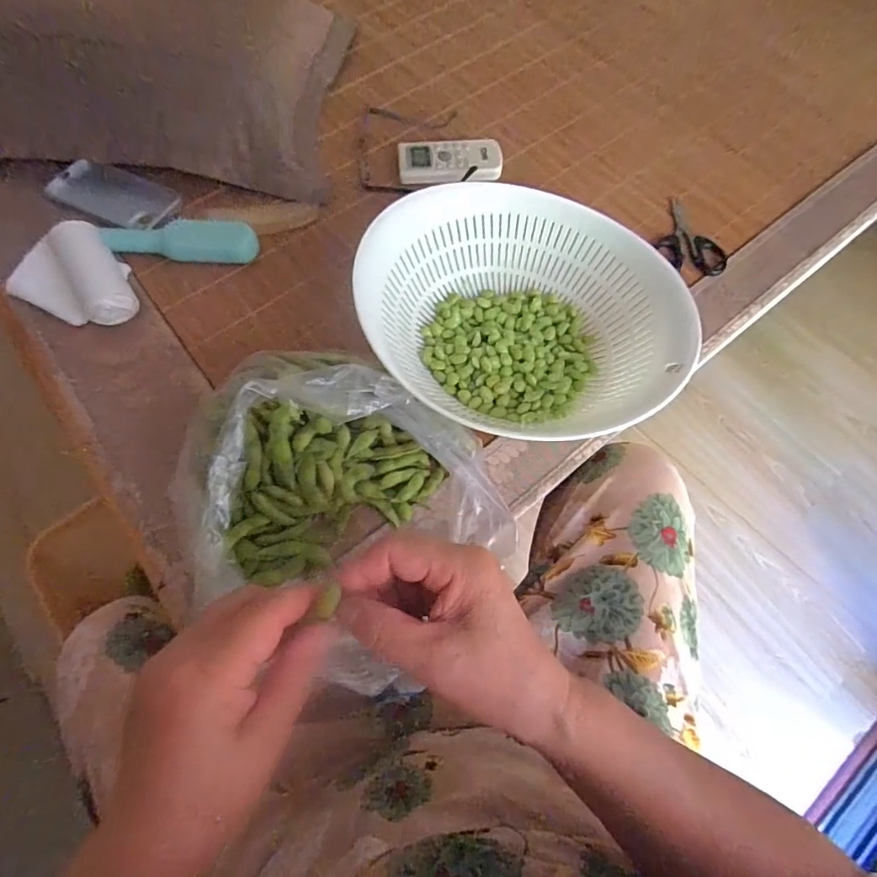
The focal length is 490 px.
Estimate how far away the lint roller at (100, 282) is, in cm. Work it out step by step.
Edges: (17, 265), (251, 262)
Actual size ≈ 24.7 cm
Size in pixels = √((251 - 17)² + (265 - 262)²) = 234 px
Depth = focal length × actual size / size in pixels = 490 × 24.7 / 234 = 51.7 cm
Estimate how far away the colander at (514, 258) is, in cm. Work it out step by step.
Edges: (356, 312), (699, 312)
Actual size ≈ 31.9 cm
Size in pixels = 699 - 356 = 343 px
Depth = focal length × actual size / size in pixels = 490 × 31.9 / 343 = 45.6 cm
